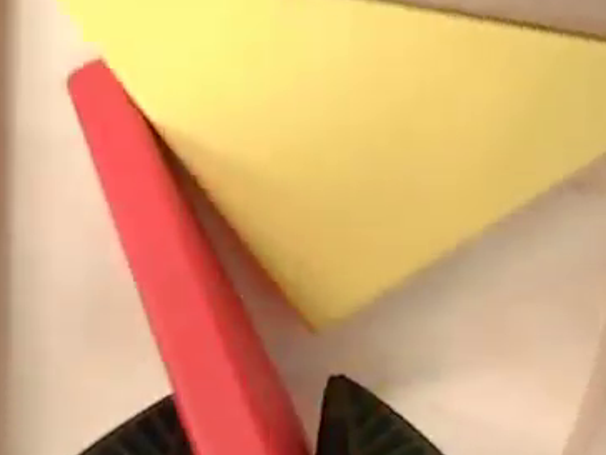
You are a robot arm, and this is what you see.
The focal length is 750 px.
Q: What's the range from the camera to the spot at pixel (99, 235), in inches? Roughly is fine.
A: roughly 5 inches
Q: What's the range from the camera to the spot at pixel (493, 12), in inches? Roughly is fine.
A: roughly 4 inches
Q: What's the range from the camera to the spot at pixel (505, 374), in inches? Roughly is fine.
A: roughly 5 inches
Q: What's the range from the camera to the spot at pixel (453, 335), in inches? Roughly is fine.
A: roughly 5 inches
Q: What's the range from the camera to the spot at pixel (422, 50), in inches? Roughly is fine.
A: roughly 4 inches
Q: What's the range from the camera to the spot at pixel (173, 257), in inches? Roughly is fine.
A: roughly 4 inches
